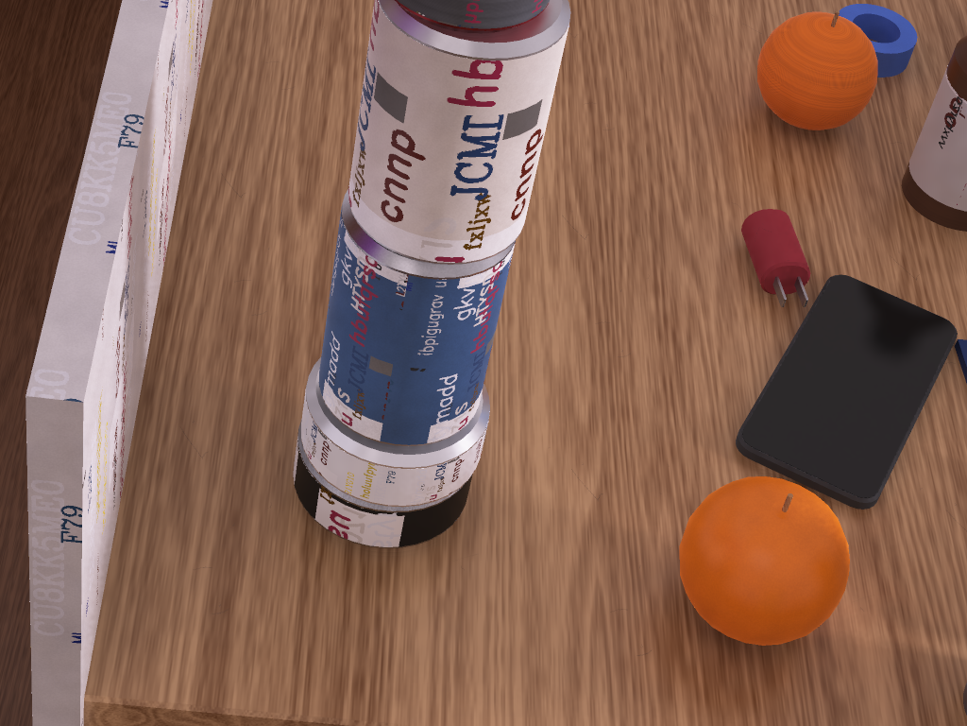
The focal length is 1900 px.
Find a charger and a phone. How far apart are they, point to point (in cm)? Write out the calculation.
Charger: at (776, 254), depth ≈ 105.0 cm
Phone: at (847, 391), depth ≈ 100.4 cm
Difference in the image plane ≈ 8.1 cm
Depth difference = 105.0 - 100.4 = 4.6 cm
Distance = √(difference in the image plane² + depth difference²) = √(8.1² + 4.6²) = 9.3 cm
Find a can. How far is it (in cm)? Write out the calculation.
Position in the image: (451, 132)
Edge pixels: (359, 112), (543, 138)
Apparent size = √((543 - 359)² + (138 - 112)²) = 186 px
Actual size ≈ 7.2 cm
Distance = focal length × actual size / apparent size = 1900 × 7.2 / 186 = 73.5 cm
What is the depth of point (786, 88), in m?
1.14
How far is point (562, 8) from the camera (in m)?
0.71
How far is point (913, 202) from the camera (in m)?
1.14
